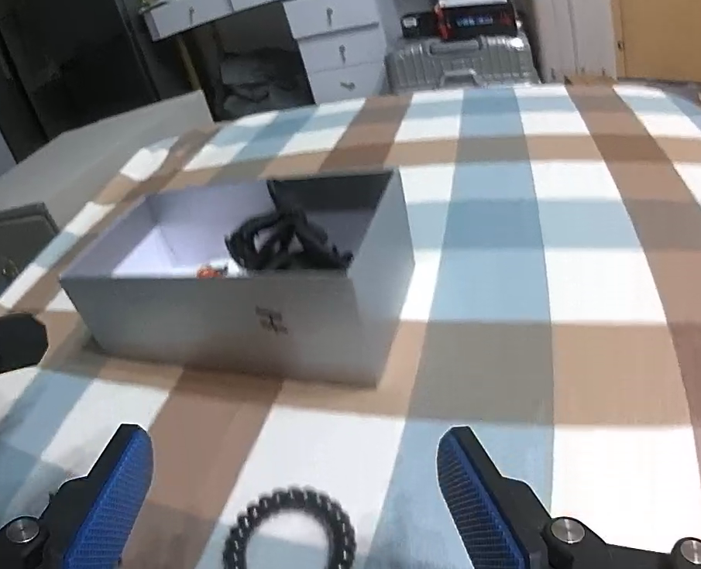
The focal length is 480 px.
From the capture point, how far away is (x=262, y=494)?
0.179 meters

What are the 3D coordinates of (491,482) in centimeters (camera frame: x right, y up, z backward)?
(3.0, -4.0, -9.0)

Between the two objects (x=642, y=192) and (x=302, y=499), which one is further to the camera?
(x=642, y=192)

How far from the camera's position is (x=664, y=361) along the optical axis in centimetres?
18.5

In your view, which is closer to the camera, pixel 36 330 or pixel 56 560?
pixel 56 560

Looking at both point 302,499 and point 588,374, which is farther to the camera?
point 588,374

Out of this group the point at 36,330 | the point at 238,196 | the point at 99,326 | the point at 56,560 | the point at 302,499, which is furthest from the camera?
the point at 238,196

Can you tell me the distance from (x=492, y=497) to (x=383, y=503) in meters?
0.092

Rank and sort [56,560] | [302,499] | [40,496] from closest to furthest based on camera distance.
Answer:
[56,560]
[302,499]
[40,496]

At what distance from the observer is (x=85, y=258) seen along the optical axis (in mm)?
257

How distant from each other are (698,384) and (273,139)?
0.492m

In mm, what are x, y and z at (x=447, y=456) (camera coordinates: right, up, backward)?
(24, -42, -110)

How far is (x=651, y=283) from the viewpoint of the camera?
0.736ft

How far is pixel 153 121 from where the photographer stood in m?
0.625

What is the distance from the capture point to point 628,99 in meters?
0.443

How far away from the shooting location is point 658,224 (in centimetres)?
26.3

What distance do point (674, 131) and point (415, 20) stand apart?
1260mm

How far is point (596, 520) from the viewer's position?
0.457 feet

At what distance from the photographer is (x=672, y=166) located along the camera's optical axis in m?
0.316

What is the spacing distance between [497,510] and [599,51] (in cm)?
170.7

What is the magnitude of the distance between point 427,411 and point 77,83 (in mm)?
2396

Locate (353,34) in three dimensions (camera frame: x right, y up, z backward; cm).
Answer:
(3.1, 90.6, -156.7)

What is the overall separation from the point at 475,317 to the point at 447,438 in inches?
5.27
